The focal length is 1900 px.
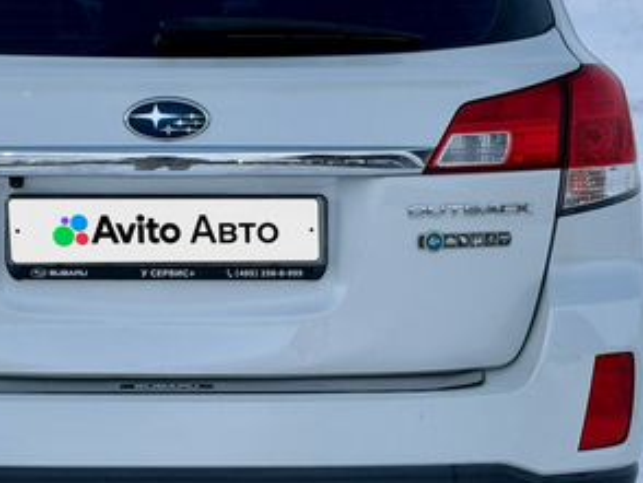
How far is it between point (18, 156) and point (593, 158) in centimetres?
111

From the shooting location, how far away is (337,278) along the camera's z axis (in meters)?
3.51

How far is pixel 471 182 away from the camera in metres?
3.54

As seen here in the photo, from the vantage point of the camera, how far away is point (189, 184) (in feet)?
11.3

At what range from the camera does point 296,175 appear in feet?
11.4

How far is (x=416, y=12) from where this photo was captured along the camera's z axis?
3657 millimetres

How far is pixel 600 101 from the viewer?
373cm

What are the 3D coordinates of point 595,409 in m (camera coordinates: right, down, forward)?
(0.52, 0.32, 3.72)

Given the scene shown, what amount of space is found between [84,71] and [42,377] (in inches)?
22.4

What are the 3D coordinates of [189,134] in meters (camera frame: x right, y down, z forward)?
(-0.24, -0.19, 3.43)

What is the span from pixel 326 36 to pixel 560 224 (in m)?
0.57

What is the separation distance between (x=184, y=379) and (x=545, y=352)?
689 mm

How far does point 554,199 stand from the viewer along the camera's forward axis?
3635 millimetres

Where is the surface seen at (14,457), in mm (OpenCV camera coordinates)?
(-564, 399, 3469)

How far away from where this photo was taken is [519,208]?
3.60m

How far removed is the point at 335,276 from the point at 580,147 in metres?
0.55

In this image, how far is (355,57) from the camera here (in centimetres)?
356

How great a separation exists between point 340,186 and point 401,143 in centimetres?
14
